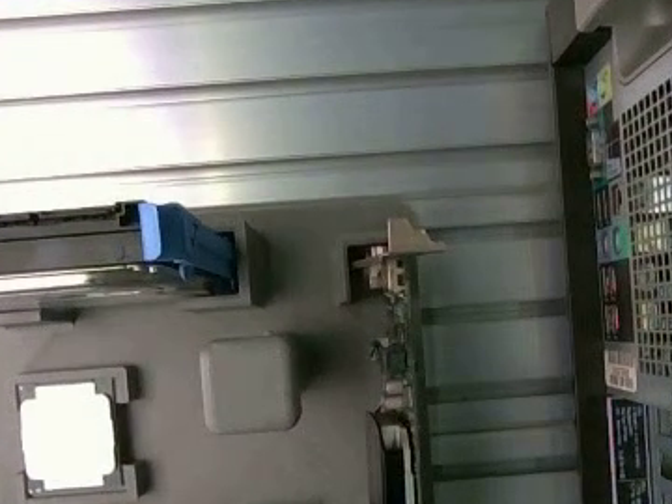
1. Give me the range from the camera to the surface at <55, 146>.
38.0 centimeters
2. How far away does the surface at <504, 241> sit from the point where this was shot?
36.8 centimeters
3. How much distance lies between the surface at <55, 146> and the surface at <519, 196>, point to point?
23.4 centimeters
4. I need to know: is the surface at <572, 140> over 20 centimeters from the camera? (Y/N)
Y
